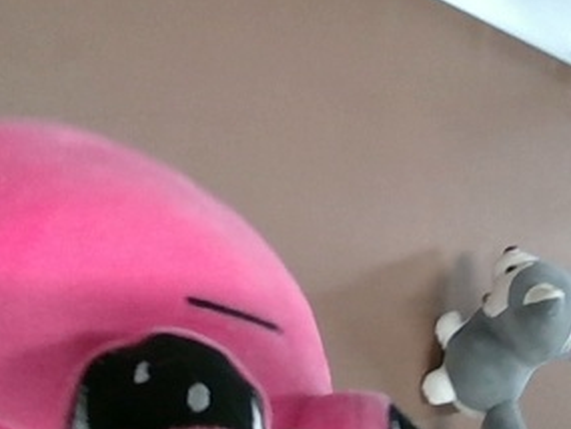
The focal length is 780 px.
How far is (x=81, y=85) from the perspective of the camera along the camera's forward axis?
2.028 ft

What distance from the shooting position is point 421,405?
0.916m

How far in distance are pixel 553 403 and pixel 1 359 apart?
1085mm

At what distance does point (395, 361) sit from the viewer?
88.3cm

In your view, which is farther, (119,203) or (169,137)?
(169,137)

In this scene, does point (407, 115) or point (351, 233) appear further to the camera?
point (407, 115)

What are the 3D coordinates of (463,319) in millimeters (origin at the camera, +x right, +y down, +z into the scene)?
(222, 131, 979)

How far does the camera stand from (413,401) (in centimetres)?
90.5

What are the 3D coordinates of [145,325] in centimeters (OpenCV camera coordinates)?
(-3.5, 2.7, 19.0)

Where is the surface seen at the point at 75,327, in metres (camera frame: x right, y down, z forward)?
(-0.051, 0.027, 0.186)

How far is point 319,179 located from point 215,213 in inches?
23.32

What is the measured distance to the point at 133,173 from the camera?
211mm

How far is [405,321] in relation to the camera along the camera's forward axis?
2.950ft

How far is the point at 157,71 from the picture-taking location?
66.9cm

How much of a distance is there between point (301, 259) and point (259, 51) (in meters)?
0.210

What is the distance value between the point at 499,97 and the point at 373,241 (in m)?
0.320

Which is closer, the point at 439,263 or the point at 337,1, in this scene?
the point at 337,1

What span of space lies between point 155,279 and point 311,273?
604 millimetres

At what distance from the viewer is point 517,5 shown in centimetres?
107.7

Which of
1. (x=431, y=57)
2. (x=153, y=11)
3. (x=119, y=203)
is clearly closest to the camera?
(x=119, y=203)

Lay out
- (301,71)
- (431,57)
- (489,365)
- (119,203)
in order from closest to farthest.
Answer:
(119,203) < (301,71) < (489,365) < (431,57)

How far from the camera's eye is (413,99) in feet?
3.003
